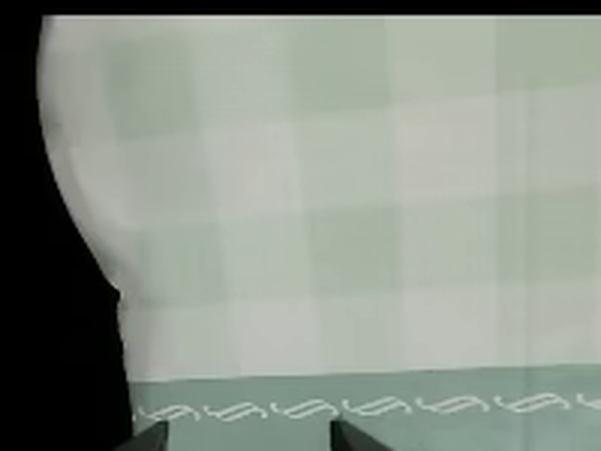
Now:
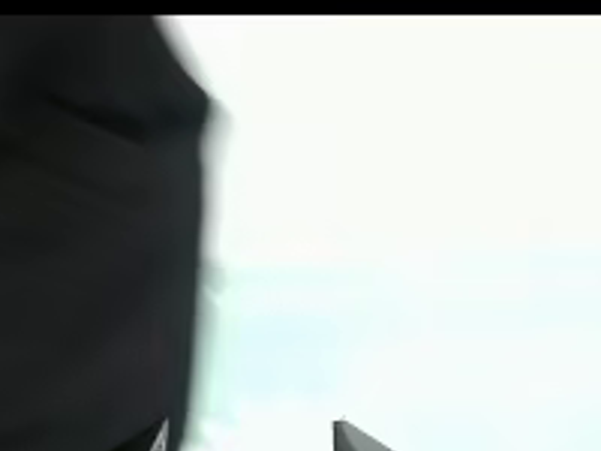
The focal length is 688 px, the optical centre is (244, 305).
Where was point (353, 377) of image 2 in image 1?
out of view
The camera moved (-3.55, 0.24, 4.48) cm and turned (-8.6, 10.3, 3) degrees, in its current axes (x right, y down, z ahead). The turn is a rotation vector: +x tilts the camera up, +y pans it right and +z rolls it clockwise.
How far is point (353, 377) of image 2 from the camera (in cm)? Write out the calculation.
Same point in image 1: out of view, so can't triangulate
Estimated depth ≈ 33.9 cm
